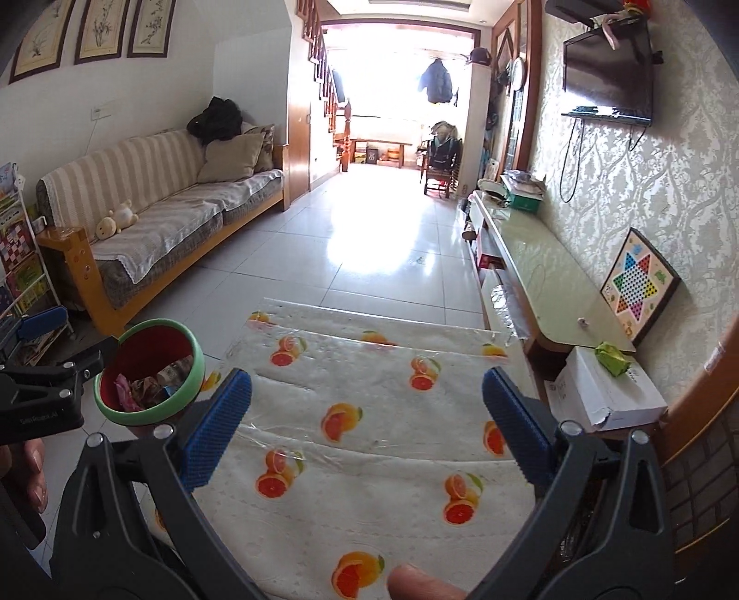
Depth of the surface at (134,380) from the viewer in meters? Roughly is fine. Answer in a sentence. It's roughly 0.4 metres from the lens.
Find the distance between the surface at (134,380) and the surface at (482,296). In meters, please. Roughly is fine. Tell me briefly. Around 1.4 metres.
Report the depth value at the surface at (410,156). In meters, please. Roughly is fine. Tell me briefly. Approximately 4.3 metres.
